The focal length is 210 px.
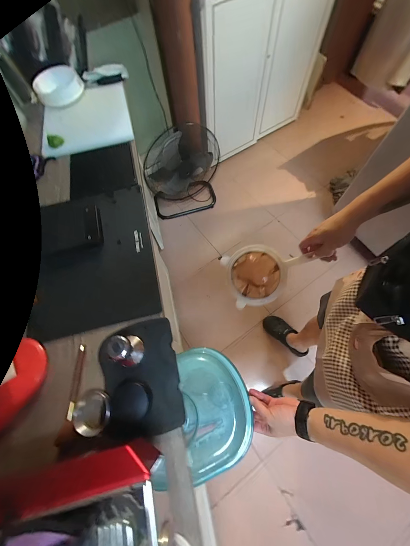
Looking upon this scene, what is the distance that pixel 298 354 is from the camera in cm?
112.0

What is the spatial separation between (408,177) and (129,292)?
75.0 centimetres

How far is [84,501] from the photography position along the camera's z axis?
239mm

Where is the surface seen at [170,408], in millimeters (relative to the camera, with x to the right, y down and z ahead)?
(-62, 244, 385)

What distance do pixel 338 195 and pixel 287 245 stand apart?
0.49m

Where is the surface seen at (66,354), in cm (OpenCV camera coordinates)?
(-28.6, 16.8, 44.2)

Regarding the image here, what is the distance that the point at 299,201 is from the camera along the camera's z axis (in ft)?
5.00

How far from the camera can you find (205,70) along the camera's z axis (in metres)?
1.72

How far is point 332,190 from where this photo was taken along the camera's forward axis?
1.56 meters

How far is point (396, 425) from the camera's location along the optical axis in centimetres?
31.5

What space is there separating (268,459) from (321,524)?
0.961 ft

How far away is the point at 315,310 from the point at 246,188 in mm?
1014

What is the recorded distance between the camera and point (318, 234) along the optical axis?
1.502 feet

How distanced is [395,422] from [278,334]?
2.748 feet

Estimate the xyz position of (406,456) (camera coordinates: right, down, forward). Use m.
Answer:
(0.268, 0.245, 0.285)

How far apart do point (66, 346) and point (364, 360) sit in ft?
1.96

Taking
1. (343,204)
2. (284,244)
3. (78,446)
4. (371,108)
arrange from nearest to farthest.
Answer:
(78,446) → (343,204) → (284,244) → (371,108)

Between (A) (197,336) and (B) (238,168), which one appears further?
(B) (238,168)

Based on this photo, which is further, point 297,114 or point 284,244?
point 297,114

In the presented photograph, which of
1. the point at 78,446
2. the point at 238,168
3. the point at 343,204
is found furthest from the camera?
the point at 238,168

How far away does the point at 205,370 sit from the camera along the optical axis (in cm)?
57.1

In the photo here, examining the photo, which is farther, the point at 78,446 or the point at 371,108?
the point at 371,108

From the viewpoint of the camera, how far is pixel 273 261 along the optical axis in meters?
0.53
